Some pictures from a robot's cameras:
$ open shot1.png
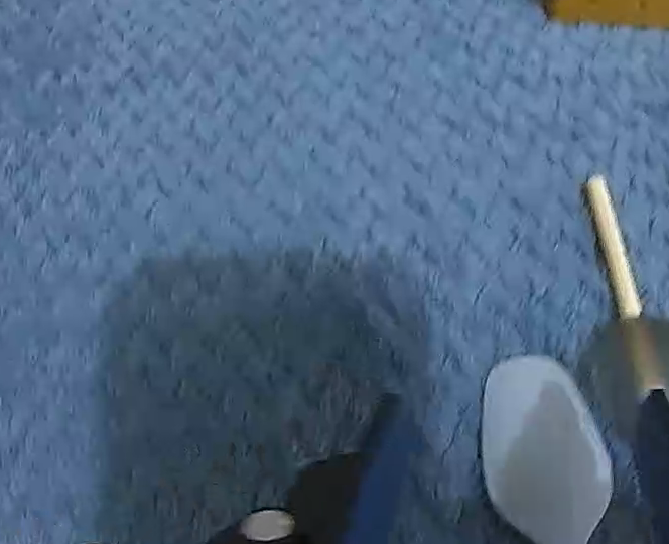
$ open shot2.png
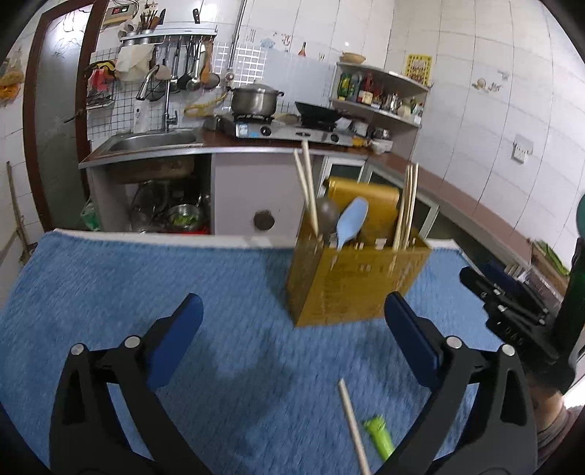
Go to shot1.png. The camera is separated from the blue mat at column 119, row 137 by 9.0 in.
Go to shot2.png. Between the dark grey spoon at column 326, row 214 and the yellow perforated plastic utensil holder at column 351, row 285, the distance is 3.3 in.
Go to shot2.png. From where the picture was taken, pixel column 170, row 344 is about 2.8 in away.
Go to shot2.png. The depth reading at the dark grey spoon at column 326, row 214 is 9.8 in.
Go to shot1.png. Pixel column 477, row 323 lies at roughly 6.8 in from the camera.
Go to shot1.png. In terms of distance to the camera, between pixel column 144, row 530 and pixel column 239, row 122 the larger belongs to pixel column 239, row 122.
